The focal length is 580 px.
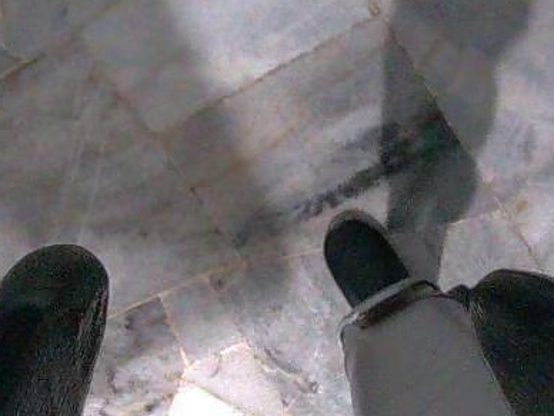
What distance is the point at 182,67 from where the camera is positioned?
64.6 cm

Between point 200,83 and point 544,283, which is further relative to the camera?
point 200,83

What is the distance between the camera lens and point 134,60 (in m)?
0.653

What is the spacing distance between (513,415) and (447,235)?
545mm

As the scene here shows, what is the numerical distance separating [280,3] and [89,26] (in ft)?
0.708

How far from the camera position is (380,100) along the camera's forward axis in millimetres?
624

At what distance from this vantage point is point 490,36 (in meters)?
0.610

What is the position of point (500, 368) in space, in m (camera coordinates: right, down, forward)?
(0.037, 0.026, 0.094)

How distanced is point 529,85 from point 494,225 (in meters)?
0.146

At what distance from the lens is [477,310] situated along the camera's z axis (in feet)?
0.337

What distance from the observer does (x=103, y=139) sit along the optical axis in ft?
2.160

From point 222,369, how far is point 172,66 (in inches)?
13.47

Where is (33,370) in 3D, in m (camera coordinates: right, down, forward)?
(-0.029, 0.020, 0.067)

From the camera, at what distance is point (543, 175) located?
1.996 feet

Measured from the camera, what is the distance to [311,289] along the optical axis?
0.632 meters

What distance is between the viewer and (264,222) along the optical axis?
0.638 meters

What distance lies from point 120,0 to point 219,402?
1.518ft

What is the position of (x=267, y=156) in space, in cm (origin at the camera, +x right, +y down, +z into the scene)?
(-1.1, -5.5, 63.7)

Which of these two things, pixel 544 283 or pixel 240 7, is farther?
pixel 240 7

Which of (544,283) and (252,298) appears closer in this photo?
(544,283)
